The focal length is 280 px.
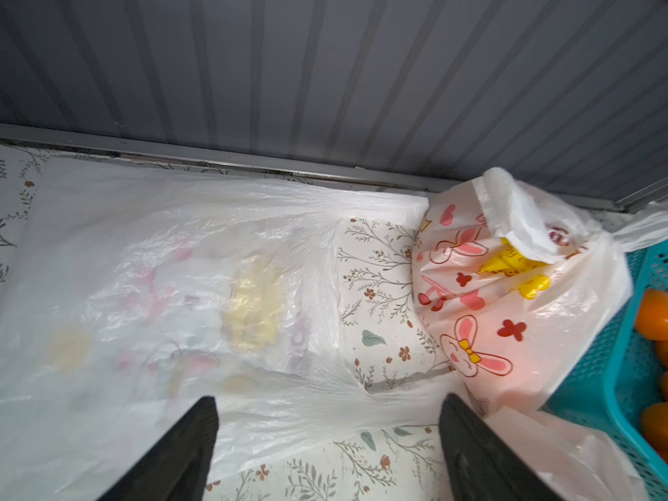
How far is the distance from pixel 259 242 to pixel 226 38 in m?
0.207

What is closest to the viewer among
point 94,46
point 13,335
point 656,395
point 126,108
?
point 13,335

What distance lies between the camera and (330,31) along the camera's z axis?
289 millimetres

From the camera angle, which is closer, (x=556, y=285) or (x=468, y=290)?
(x=556, y=285)

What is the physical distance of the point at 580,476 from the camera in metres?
0.226

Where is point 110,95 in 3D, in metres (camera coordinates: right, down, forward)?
(-0.267, -0.173, 0.328)

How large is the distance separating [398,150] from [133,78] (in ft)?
1.181

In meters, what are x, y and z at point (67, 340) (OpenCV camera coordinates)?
(-0.254, 0.080, 0.261)

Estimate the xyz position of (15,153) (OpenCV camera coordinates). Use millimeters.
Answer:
(-363, -103, 310)

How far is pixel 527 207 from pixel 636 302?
0.283 meters

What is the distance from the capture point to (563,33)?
31.1 cm

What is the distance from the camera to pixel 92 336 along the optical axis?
268mm

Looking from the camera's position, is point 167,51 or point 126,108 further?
point 126,108

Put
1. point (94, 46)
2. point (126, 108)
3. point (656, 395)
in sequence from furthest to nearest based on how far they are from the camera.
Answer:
point (656, 395)
point (126, 108)
point (94, 46)

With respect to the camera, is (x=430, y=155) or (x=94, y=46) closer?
(x=94, y=46)

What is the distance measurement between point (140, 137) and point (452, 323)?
0.465m

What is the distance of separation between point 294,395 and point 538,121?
484 mm

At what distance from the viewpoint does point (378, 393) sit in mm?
323

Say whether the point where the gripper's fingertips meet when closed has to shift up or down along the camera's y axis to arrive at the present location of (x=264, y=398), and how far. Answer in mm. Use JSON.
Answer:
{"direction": "down", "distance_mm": 94}

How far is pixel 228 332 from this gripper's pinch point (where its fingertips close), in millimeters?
239

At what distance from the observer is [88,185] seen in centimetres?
31.9

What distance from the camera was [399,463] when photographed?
305mm

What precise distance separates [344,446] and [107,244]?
327 mm

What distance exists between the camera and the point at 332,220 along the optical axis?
381 millimetres

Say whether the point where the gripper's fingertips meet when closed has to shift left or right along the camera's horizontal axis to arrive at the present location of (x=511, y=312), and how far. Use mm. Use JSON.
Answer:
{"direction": "right", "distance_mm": 176}

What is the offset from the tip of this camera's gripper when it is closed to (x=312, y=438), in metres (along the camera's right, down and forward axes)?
(-0.021, 0.131, 0.194)

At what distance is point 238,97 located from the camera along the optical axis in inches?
13.59
